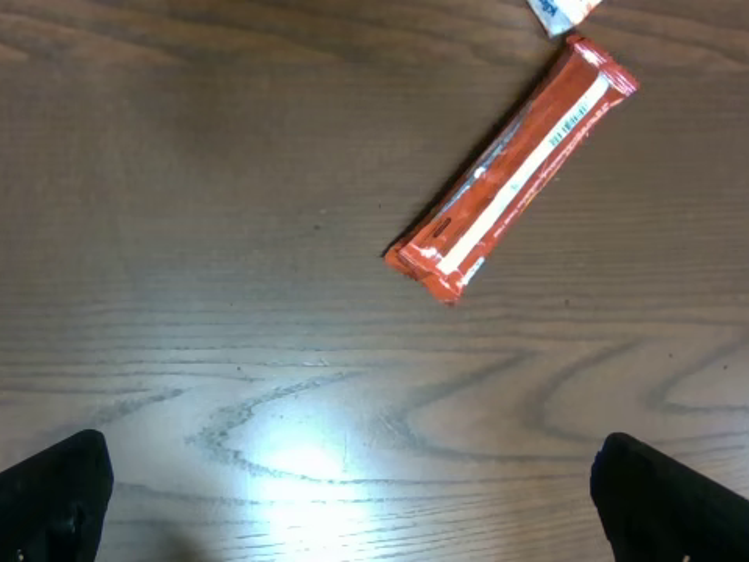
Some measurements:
Project the fingertip-to-orange packet near <440, 255> vector onto the approach axis: how long is it? Round it.
Approximately 20 centimetres
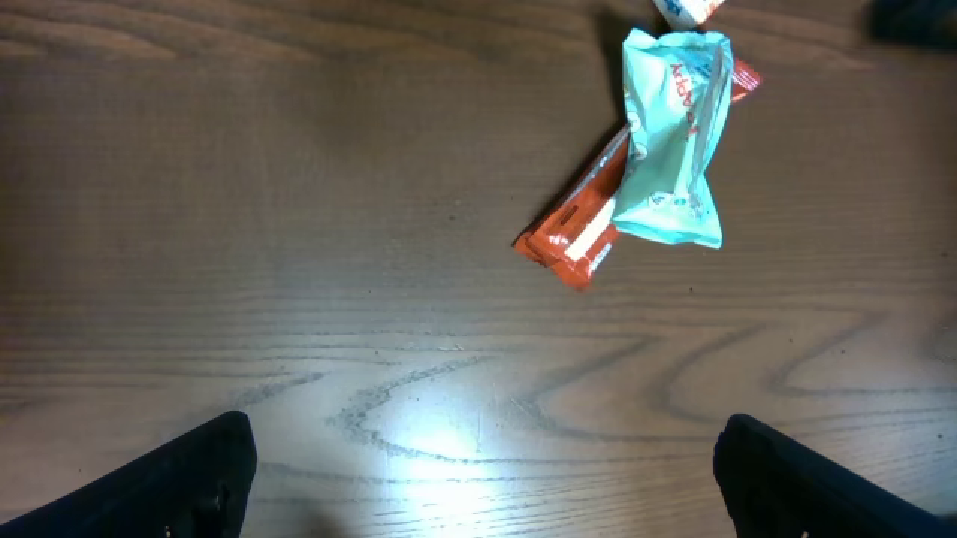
Project the fingertip-to-teal packet near <679, 66> vector onto the approach axis: how long is it? Round it.
Approximately 22 centimetres
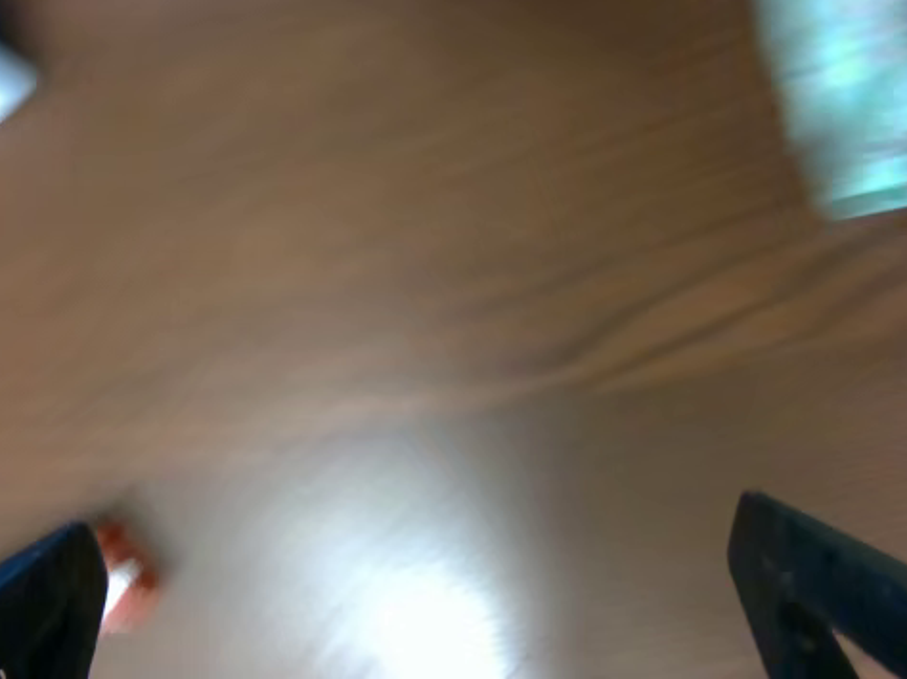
Project the fingertip-to-pale green packet near <890, 56> vector onto the approach axis: how long is it? Round it.
Approximately 19 centimetres
